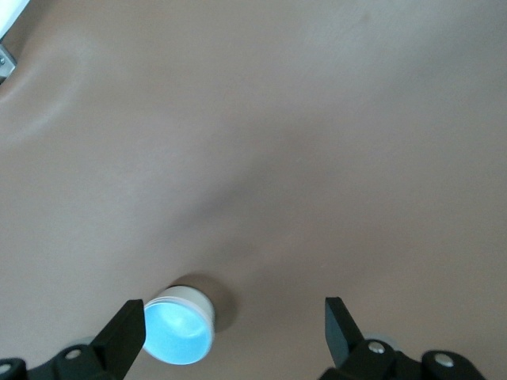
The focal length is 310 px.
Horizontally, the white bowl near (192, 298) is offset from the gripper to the left.
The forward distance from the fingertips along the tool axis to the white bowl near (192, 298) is 26.5 centimeters.
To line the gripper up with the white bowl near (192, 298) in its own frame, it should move 7.7 centimeters left and 12.7 centimeters down.
